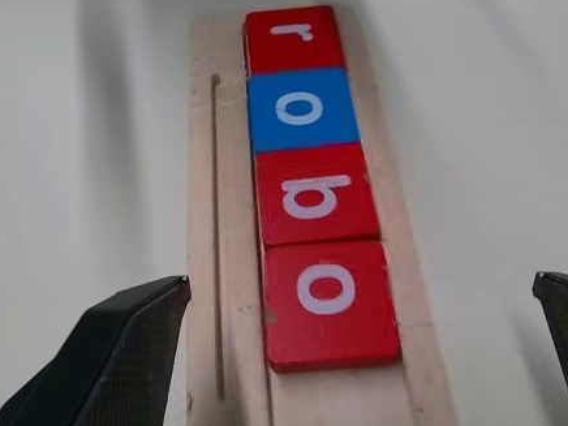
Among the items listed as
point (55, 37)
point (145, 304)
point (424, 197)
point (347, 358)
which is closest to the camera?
point (145, 304)

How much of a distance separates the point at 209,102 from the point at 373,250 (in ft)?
0.24

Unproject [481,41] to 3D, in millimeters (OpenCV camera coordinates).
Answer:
(72, -62, 186)

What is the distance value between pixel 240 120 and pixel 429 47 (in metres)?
0.07

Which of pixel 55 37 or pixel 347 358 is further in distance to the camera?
pixel 55 37

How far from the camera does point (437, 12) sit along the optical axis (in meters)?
0.19

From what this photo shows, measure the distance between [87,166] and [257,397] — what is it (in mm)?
91

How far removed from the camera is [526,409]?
0.394ft

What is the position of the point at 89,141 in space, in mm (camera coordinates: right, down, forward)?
(-62, -23, 170)

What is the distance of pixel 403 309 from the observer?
0.13 metres

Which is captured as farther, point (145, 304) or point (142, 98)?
point (142, 98)

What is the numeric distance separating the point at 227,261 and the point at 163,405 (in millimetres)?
58

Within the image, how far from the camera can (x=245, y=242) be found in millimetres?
143

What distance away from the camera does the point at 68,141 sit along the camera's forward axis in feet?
0.56

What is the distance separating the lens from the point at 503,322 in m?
0.13

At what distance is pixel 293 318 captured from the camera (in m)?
0.13

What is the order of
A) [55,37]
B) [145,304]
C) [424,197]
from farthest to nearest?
[55,37], [424,197], [145,304]

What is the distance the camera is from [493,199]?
0.496 feet

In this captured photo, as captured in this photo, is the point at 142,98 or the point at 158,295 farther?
the point at 142,98

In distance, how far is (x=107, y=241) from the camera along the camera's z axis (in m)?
0.15

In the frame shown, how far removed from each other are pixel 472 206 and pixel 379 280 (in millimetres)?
42

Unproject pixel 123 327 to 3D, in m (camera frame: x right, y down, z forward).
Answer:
(-0.023, 0.016, 0.074)

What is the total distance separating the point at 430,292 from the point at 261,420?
0.06m
